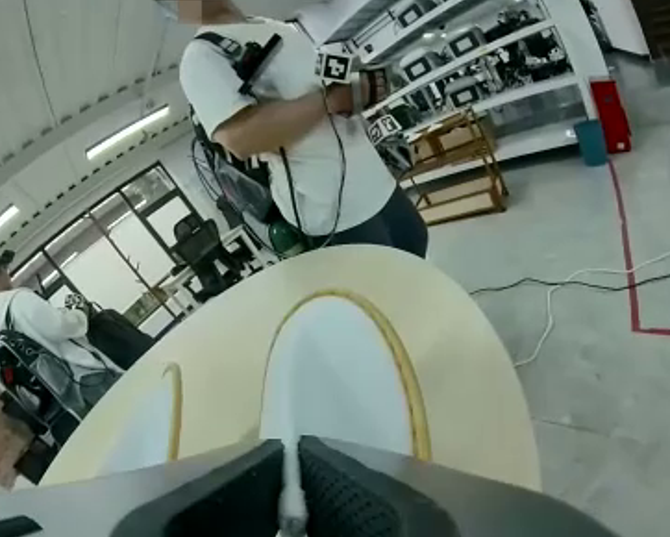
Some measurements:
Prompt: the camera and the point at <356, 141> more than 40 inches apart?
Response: no

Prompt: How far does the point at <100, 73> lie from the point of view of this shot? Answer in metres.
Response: 1.899 metres

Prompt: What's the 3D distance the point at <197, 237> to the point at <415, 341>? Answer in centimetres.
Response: 260.3 centimetres

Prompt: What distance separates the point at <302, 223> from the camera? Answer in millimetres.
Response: 757 millimetres

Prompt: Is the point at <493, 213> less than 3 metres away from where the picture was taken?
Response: yes

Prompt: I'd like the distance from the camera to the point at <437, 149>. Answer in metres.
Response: 2.541 metres

